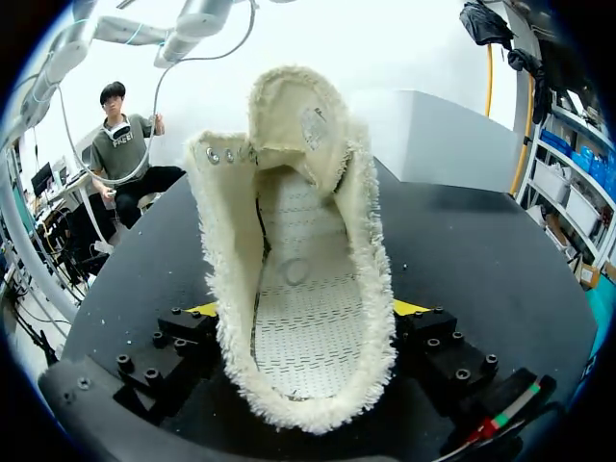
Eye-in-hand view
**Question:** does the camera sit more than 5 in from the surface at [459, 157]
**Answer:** yes

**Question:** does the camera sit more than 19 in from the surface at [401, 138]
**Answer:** no

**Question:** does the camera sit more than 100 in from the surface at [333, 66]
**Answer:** no

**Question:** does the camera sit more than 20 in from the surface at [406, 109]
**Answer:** no

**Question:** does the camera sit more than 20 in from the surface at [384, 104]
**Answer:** no

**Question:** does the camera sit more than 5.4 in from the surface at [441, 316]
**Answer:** no

